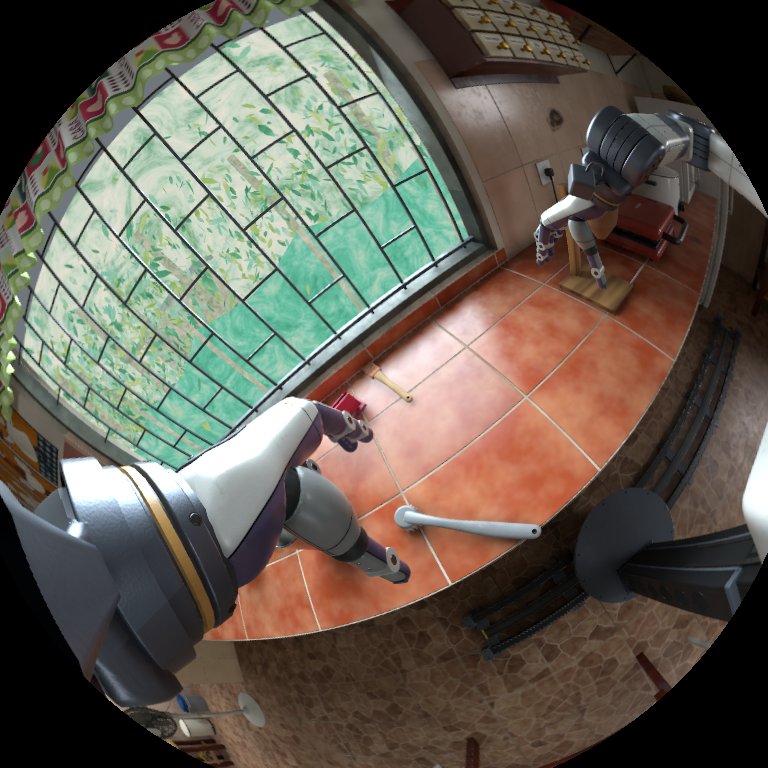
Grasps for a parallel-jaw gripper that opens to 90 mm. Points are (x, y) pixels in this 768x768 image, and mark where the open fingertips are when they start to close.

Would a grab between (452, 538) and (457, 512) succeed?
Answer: Yes

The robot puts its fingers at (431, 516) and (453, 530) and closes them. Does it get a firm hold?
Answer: No

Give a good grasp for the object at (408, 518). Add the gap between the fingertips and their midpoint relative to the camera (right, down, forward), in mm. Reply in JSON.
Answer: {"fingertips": [[465, 539], [468, 515]], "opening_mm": 41, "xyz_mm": [133, 230, 346]}

